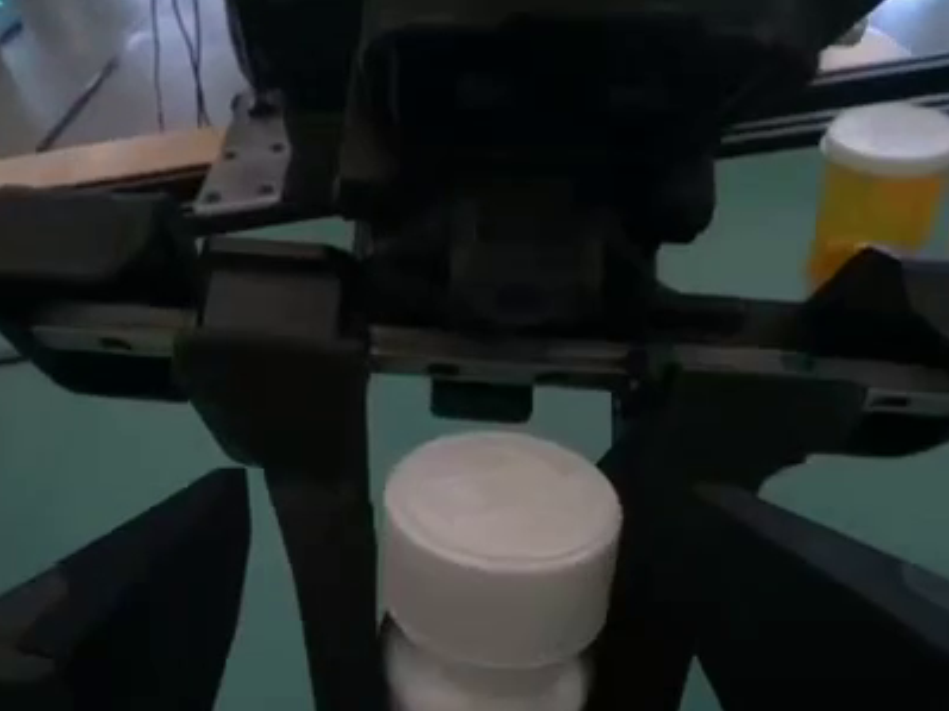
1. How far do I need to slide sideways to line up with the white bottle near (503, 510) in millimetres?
5 millimetres right
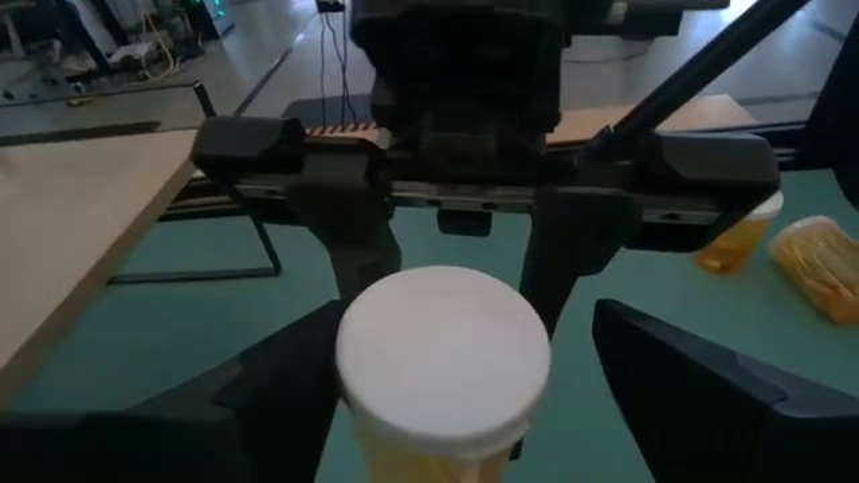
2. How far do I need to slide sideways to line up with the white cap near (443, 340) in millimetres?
8 millimetres left
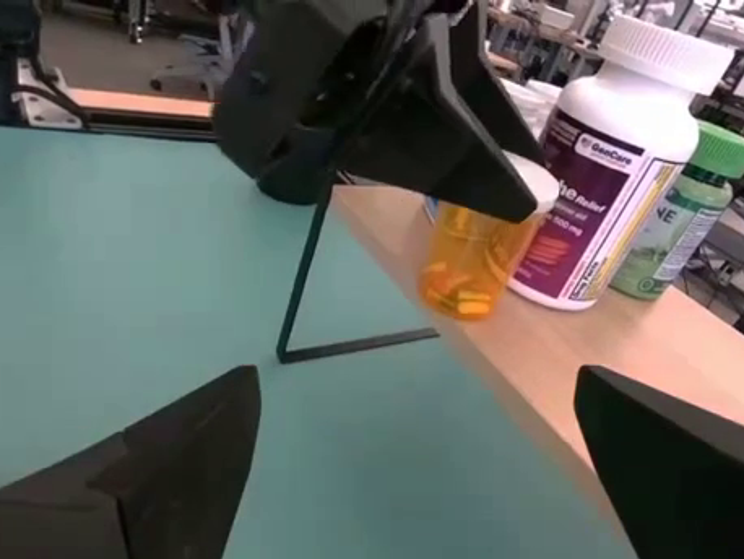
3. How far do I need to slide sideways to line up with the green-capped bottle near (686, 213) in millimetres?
159 millimetres right
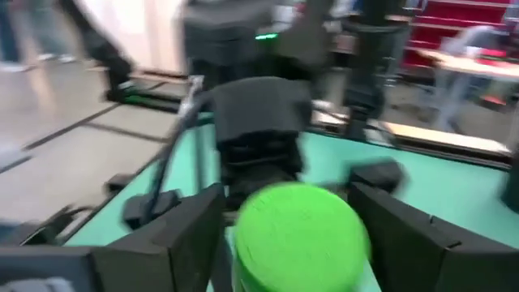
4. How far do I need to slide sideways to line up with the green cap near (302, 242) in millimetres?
2 millimetres right
